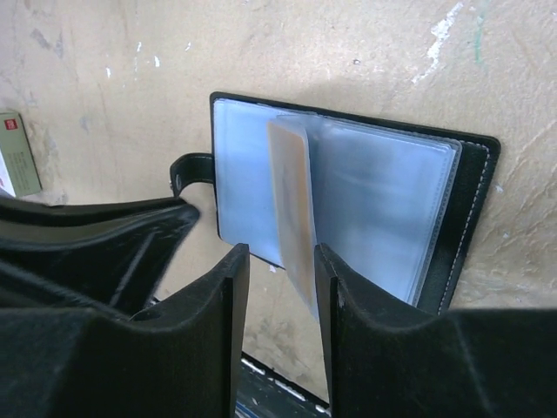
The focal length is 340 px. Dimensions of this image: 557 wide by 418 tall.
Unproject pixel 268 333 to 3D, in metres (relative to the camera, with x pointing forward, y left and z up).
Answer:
(0.262, 0.012, -0.091)

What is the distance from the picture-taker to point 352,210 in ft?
0.549

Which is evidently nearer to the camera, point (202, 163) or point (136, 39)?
point (202, 163)

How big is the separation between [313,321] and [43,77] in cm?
37.6

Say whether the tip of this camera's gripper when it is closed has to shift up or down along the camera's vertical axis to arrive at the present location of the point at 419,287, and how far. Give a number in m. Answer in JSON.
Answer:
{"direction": "down", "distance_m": 0.019}

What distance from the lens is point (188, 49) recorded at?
0.213 m

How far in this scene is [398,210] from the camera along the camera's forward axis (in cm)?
15.2

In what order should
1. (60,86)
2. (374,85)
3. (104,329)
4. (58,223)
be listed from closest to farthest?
(104,329), (374,85), (58,223), (60,86)

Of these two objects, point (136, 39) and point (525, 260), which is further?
point (136, 39)

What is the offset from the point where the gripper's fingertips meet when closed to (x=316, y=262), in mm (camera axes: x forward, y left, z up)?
(-20, -13, -3)

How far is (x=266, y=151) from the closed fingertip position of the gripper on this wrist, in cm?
6.3

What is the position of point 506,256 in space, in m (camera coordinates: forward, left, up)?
(0.139, -0.091, -0.018)

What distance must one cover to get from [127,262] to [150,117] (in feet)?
0.403

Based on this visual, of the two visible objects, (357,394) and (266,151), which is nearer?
(357,394)

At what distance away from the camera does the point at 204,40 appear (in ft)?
0.664

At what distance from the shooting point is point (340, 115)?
163mm

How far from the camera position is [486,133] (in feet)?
0.425

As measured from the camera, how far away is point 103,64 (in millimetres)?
281

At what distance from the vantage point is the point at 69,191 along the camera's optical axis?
0.426 m

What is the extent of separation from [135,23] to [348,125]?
182 millimetres

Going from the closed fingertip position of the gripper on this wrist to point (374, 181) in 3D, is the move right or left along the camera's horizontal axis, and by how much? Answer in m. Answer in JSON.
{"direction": "right", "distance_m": 0.042}

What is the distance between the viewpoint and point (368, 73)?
0.150 meters

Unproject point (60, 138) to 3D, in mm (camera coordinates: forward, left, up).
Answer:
(388, 257, 86)

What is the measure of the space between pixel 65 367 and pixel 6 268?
14.9cm

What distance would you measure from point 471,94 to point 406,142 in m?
0.029

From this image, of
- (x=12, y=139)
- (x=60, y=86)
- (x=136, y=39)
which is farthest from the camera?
(x=12, y=139)

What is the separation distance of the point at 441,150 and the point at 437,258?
4.8 cm
